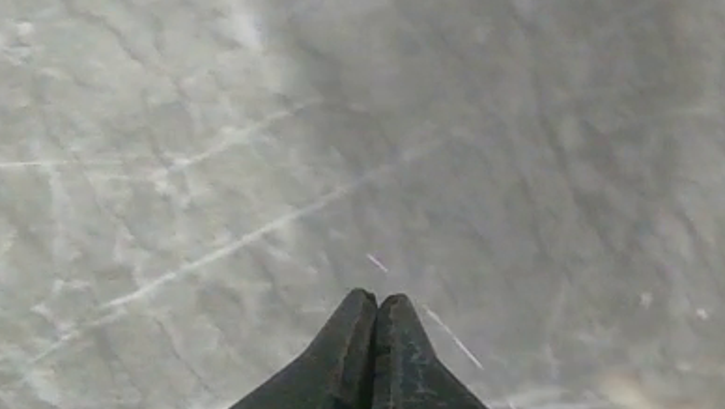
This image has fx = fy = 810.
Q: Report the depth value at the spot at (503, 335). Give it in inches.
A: 8.5in.
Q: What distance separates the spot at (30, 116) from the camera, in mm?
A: 159mm, roughly.
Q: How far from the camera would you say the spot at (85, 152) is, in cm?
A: Close to 16.4cm.
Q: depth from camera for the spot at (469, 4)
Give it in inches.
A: It's roughly 6.9in from the lens.
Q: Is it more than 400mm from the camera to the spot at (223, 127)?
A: no
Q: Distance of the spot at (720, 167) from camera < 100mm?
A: no
